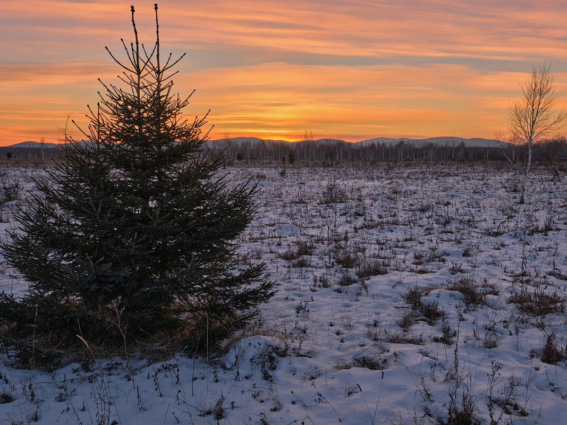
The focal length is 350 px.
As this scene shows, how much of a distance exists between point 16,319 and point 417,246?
8.91 m

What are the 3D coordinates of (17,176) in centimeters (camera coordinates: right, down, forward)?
(-2133, -288, 2874)

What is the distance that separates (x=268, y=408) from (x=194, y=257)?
1894 millimetres

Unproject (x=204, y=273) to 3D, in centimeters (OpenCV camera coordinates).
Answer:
(-99, 77, 444)

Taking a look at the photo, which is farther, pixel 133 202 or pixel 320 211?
pixel 320 211

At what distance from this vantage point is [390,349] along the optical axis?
4.57m

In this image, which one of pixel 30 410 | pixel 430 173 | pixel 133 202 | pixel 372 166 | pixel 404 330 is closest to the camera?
pixel 30 410

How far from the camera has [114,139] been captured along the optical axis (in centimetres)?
444

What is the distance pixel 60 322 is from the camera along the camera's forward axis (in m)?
4.18

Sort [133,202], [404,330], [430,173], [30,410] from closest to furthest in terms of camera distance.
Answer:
[30,410]
[133,202]
[404,330]
[430,173]

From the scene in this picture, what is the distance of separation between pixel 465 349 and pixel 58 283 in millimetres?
5004

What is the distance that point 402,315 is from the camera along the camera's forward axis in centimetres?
563

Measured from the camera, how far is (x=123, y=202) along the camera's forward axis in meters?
4.35

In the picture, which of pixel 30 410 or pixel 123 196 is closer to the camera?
pixel 30 410

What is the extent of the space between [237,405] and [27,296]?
2994 mm

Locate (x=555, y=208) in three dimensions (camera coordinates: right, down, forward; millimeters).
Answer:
(11698, -170, 14776)

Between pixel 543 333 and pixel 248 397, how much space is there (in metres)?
4.21

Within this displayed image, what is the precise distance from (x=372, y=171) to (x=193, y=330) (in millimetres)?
33907

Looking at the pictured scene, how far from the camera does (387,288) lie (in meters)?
6.74

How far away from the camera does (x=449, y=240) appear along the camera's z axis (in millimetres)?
10167

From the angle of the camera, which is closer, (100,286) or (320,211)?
(100,286)

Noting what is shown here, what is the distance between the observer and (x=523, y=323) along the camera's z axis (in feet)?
17.1

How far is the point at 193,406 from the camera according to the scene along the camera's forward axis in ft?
11.8
